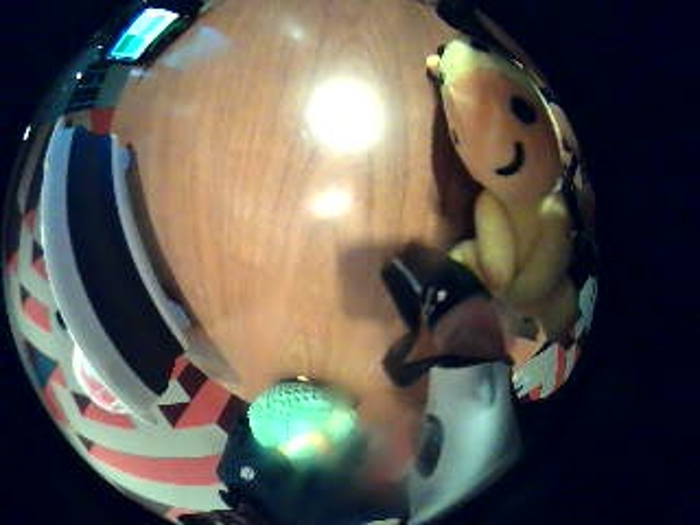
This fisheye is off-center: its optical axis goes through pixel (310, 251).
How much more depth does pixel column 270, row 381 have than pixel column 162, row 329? 42 mm.
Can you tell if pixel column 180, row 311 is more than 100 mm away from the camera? Yes.
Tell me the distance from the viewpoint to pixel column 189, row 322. 177 mm.
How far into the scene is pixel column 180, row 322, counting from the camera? 161 mm.
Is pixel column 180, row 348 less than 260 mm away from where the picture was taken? Yes.
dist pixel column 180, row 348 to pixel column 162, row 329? 32 mm.
